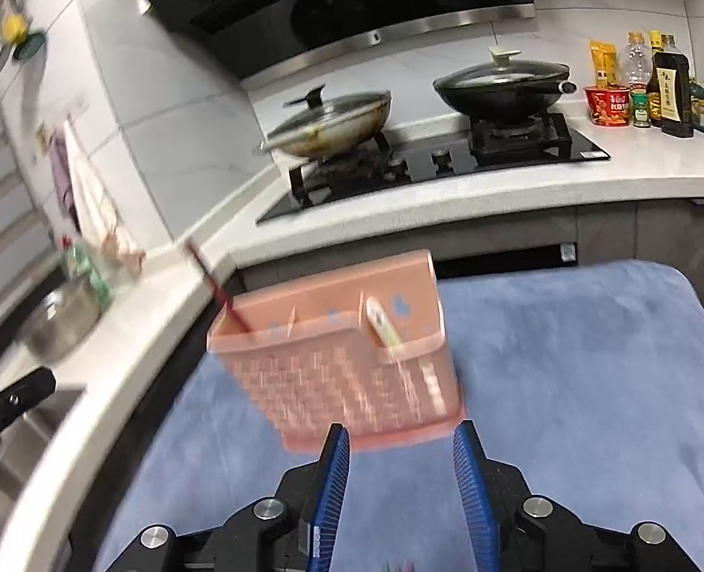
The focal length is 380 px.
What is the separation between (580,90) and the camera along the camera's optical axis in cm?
90.2

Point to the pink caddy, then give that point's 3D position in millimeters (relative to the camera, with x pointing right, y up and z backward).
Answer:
(336, 371), at (-12, -64, -286)

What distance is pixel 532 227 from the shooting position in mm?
620

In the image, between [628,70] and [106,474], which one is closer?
[106,474]

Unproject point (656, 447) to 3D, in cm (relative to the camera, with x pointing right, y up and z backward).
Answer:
(24.4, -12.3, -21.9)

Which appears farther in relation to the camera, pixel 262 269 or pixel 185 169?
pixel 185 169

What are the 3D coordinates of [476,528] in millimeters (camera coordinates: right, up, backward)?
(28, -57, -74)

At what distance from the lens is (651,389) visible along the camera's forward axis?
26.2 cm

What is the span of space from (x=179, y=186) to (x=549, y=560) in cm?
97.5

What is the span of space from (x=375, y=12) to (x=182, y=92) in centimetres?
54.7

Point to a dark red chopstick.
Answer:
(215, 293)

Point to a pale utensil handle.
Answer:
(381, 321)

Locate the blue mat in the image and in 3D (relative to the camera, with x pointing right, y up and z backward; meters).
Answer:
(617, 395), at (0.235, -0.092, -0.275)

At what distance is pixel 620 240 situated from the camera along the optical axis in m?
0.582

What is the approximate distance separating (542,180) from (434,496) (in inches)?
21.19

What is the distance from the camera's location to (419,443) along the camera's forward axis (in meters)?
0.321

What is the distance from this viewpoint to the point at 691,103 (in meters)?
0.582

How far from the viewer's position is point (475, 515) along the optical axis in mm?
78

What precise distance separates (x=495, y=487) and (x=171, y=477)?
1.435 ft

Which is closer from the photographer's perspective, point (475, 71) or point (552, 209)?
point (552, 209)

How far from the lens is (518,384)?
1.088 feet
